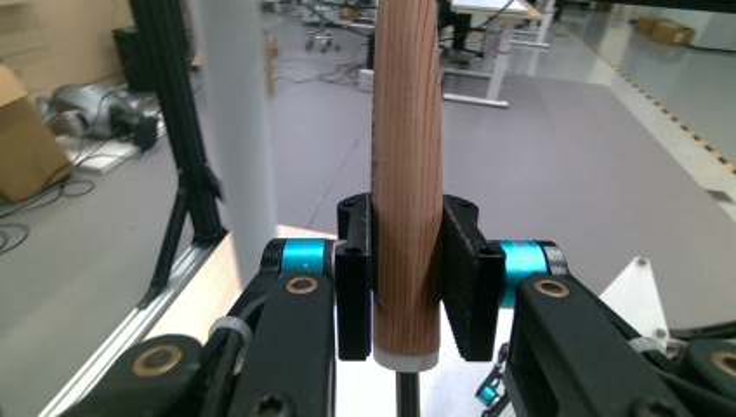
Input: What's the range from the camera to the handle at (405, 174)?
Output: about 0.09 metres
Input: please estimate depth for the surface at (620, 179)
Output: about 2.13 metres
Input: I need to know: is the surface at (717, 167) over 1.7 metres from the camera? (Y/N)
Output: Y
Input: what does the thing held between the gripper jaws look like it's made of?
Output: mostly wood
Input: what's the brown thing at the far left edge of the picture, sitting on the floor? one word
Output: box
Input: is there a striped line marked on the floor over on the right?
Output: yes, there is
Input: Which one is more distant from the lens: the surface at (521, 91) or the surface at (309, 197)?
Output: the surface at (521, 91)
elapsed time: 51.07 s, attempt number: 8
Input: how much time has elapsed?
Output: 51.07 s
